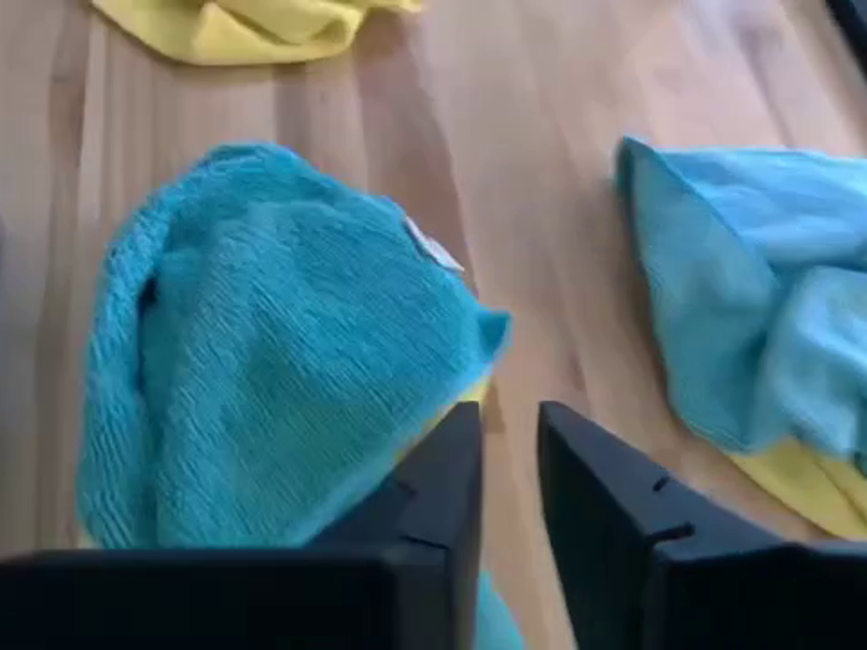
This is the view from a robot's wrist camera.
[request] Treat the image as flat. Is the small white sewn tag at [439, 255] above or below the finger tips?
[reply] above
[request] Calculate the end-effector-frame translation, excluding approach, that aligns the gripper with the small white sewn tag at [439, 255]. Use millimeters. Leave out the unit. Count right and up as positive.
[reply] -18, 2
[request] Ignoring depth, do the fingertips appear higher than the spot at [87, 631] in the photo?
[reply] yes
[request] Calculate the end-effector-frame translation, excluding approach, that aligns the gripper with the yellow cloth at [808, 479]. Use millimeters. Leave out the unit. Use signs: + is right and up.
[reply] 148, -102
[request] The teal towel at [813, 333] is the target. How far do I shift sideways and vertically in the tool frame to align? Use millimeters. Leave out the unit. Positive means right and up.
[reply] 136, -31
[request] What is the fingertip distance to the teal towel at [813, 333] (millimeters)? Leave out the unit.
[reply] 191
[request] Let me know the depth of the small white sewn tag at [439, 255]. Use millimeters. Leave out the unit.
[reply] 229
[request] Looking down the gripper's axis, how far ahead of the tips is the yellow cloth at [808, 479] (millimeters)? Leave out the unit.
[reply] 128
